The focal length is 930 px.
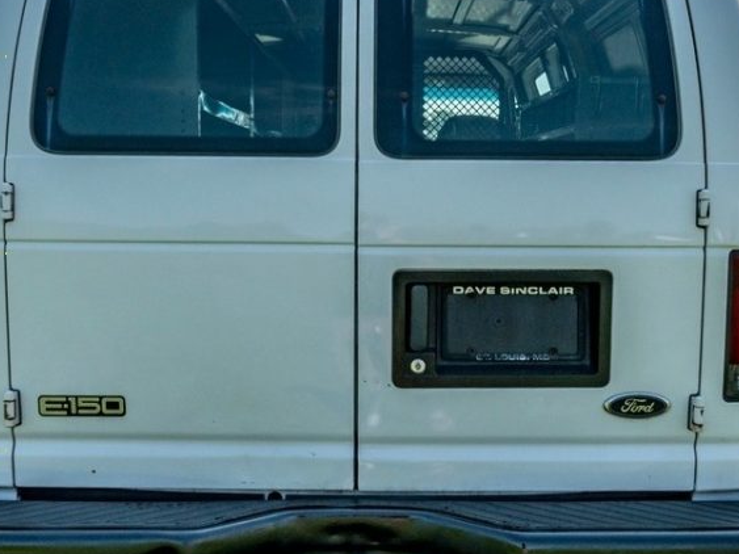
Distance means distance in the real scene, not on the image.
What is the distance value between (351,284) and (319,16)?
30.1 inches

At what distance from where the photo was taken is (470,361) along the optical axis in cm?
261

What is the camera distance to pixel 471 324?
2601 millimetres

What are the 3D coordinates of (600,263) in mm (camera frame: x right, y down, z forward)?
(634, -38, 2553)

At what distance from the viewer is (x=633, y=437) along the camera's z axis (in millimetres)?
2643

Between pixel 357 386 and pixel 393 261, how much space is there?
0.36m

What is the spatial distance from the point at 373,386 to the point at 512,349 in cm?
41

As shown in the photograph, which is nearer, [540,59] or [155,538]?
[155,538]

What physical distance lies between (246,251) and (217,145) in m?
0.31

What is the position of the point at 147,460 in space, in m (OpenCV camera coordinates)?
(-0.63, 0.52, 2.63)

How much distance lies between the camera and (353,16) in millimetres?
2590

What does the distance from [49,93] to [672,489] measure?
2079 millimetres

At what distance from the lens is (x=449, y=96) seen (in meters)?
2.62

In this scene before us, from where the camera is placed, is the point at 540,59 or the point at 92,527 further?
the point at 540,59

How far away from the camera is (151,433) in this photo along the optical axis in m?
2.62

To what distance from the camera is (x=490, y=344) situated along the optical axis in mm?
2616

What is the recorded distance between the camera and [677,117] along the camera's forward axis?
8.52ft

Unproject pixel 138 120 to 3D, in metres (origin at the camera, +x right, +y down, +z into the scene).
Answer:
(-0.65, -0.44, 2.58)

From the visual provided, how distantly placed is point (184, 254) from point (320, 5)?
799 mm

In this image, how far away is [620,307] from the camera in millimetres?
2577
